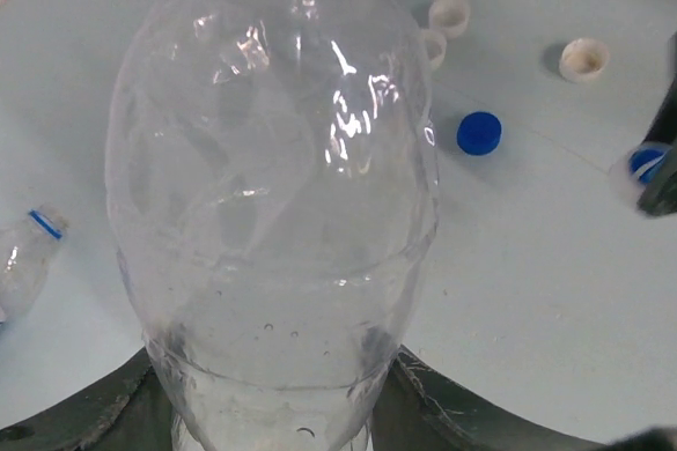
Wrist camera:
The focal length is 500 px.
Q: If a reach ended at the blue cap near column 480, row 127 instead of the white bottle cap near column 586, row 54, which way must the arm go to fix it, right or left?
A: right
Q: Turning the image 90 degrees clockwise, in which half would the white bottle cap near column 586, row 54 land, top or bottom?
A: bottom
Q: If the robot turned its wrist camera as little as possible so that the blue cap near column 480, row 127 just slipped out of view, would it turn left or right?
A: left
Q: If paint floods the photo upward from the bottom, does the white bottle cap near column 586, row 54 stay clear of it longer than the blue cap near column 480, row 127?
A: yes
